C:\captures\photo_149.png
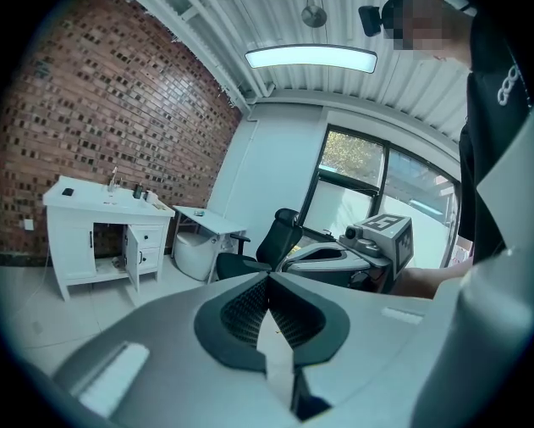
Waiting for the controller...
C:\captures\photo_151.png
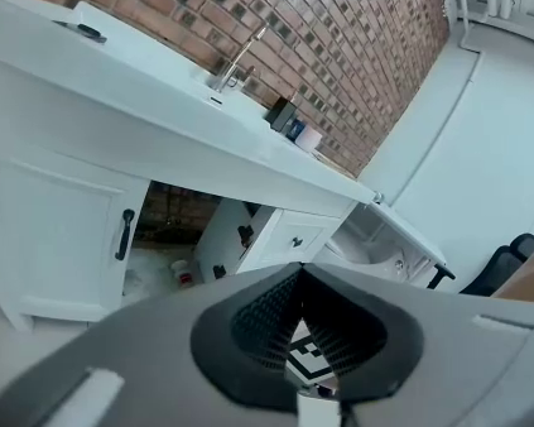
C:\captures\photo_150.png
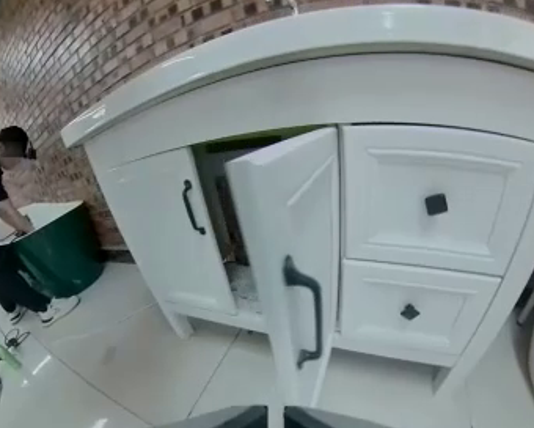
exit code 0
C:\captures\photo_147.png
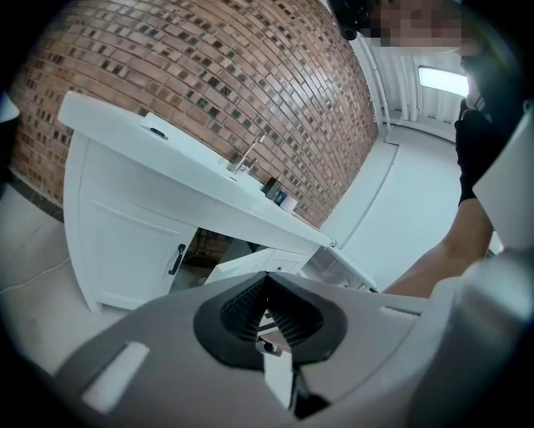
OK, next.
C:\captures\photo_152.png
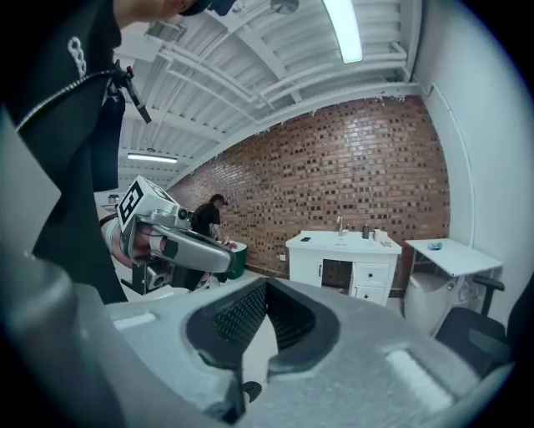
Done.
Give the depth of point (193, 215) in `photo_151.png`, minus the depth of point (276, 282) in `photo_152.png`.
2.8 ft.

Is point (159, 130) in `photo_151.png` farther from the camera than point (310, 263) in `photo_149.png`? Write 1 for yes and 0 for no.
1

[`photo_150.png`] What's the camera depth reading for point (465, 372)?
1.2 ft.

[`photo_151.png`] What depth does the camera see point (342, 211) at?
2.1 ft.

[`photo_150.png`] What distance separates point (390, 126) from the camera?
1.0 ft.

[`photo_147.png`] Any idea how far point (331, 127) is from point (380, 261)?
4.5 ft.

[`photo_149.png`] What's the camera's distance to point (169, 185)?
4.3 ft.

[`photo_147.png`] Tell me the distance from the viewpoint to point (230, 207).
0.9 ft.

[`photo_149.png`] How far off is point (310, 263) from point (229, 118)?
7.5 ft.

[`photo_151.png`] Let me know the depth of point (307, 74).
2.2 ft.

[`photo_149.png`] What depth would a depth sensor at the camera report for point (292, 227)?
4.0 ft.

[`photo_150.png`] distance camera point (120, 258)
5.2 ft.

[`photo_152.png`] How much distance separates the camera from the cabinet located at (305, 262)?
3.9 ft.

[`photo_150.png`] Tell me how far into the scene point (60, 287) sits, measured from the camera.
4.1 ft.

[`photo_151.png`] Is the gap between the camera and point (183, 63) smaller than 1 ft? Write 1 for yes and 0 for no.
0

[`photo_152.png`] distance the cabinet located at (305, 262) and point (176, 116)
9.8 ft.

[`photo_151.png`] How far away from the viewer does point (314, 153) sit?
2.4 ft.

